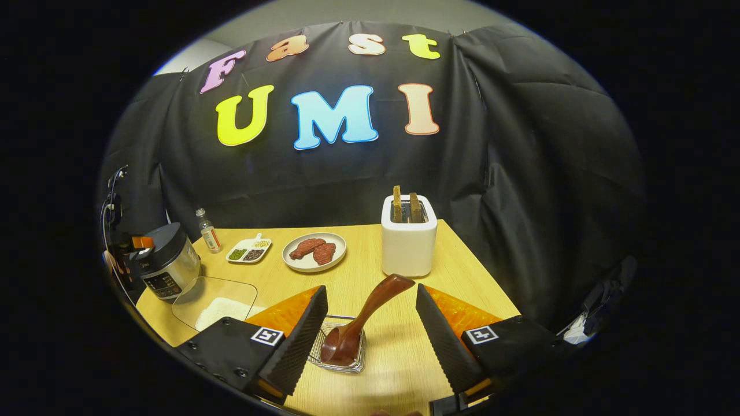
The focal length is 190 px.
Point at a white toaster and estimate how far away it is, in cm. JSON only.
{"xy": [409, 240], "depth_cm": 37.4}
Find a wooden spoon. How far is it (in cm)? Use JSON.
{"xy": [364, 318], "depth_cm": 18.7}
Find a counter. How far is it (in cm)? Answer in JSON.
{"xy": [462, 271], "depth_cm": 40.5}
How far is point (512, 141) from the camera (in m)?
0.59
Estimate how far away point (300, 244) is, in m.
0.58
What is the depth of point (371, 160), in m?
0.77
